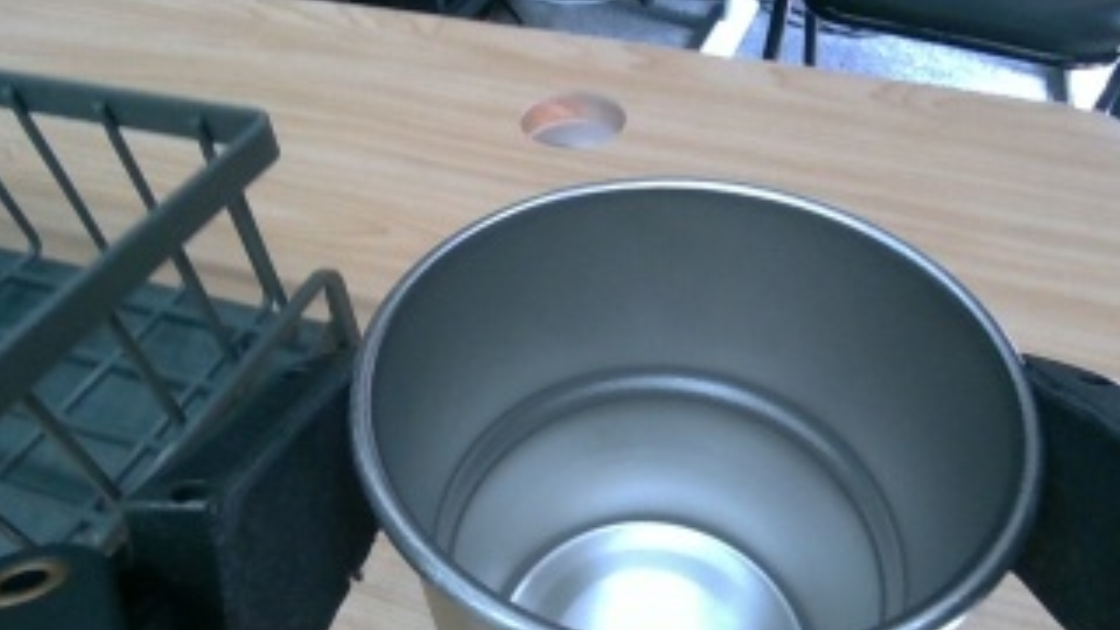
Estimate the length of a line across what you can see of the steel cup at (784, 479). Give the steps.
Actual size ≈ 6.6 cm
Edge pixels: (362, 479), (1041, 479)
Apparent size = 1041 − 362 = 679 px
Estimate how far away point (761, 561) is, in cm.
13.6
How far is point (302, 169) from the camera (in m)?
0.330
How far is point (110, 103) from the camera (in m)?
0.175
